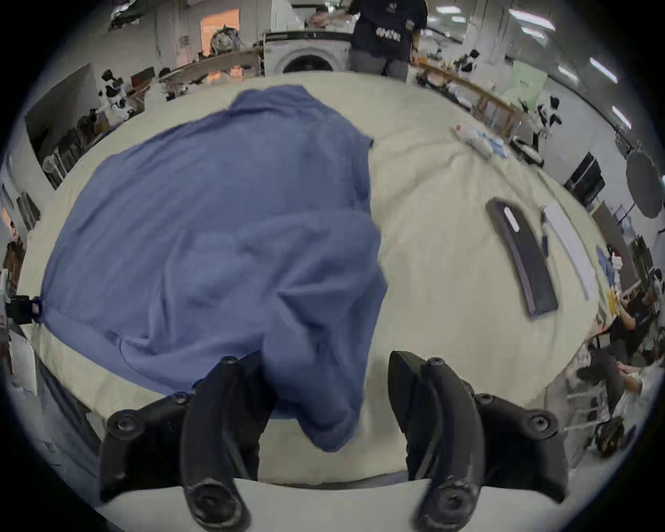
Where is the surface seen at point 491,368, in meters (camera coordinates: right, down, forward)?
(0.137, 0.088, 0.118)

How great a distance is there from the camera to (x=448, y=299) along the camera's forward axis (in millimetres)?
144

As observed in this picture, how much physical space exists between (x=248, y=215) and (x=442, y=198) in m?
0.210

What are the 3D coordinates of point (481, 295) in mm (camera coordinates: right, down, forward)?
(138, 27, 147)

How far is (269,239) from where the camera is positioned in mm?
154

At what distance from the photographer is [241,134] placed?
24.4 centimetres

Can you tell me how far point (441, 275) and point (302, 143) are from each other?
23.2cm

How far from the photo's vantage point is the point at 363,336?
12.8 centimetres

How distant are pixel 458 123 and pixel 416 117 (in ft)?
0.619

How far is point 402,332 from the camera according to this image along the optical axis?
132 mm

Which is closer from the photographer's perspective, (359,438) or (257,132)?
(359,438)

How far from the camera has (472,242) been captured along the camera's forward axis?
0.564ft

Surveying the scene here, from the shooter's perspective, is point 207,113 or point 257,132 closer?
point 257,132

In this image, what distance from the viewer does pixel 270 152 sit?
0.219 meters

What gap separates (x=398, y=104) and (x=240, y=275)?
1.707ft

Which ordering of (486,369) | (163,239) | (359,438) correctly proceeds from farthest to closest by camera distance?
1. (163,239)
2. (486,369)
3. (359,438)

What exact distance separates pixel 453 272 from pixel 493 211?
13.1 cm

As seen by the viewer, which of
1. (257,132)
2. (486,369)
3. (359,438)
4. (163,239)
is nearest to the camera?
(359,438)

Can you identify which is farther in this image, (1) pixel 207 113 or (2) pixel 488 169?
(1) pixel 207 113

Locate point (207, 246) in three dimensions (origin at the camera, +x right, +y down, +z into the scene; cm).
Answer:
(-11.1, -1.7, 15.3)

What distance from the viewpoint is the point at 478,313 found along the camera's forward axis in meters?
0.139

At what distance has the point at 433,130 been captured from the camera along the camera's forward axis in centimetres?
30.1

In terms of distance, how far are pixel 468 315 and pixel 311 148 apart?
255 mm
